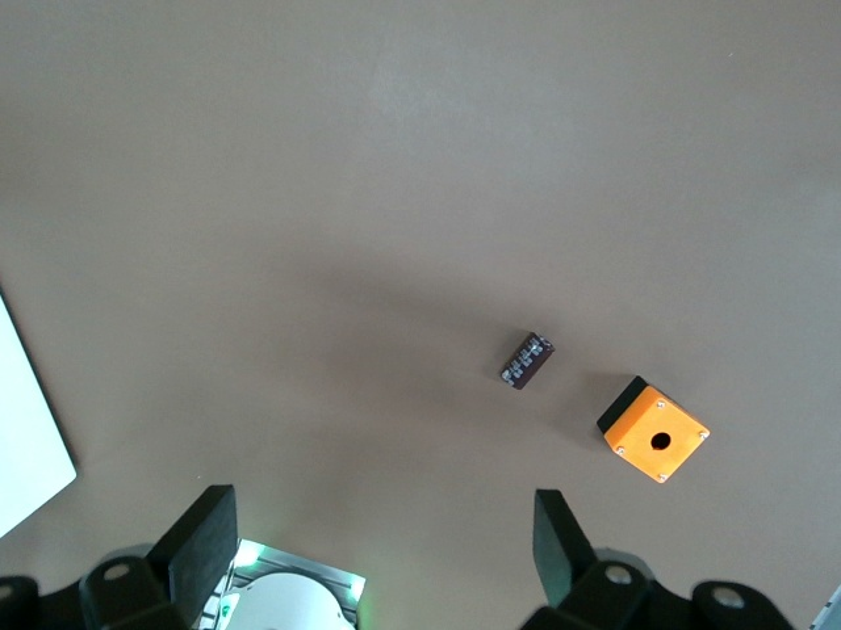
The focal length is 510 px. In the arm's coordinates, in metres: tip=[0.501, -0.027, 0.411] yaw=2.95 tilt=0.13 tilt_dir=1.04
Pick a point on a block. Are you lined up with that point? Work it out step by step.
Block: at (647, 427)
Going straight down, the gripper lands at: (426, 283)
Offset right in the image ≈ 0.234 m
Offset up in the image ≈ -0.143 m
Image right, in the arm's axes = (cos(yaw), sin(yaw)) = (cos(2.95), sin(2.95)) = (-0.982, 0.190)
Image up, in the arm's axes = (-sin(yaw), cos(yaw)) = (-0.190, -0.982)
Move = offset right · image right + offset up · image up = 0.234 · (-0.982, 0.190) + (-0.143) · (-0.190, -0.982) = (-0.203, 0.185) m
Target = tip + move = (0.501, -0.027) + (-0.203, 0.185) = (0.298, 0.158) m
Length of the move = √((-0.203)² + 0.185²) = 0.275 m
Lined up (within 0.02 m)? 0.275 ≥ 0.02, so no
